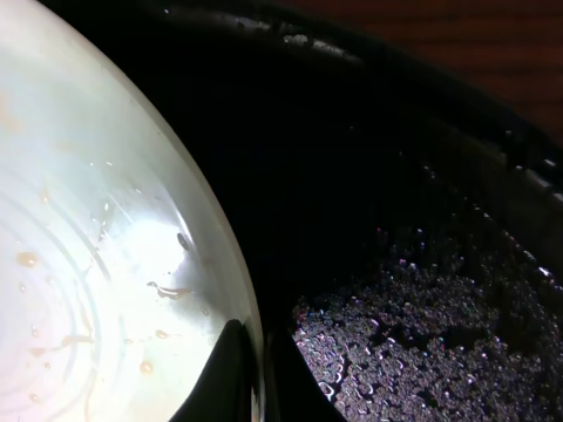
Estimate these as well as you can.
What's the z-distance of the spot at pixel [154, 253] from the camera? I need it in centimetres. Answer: 9.9 cm
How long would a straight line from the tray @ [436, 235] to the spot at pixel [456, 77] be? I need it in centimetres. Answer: 3.7 cm
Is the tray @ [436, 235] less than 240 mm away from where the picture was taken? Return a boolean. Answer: true
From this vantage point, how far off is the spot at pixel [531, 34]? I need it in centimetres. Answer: 8.8 cm
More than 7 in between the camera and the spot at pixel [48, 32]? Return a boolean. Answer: false
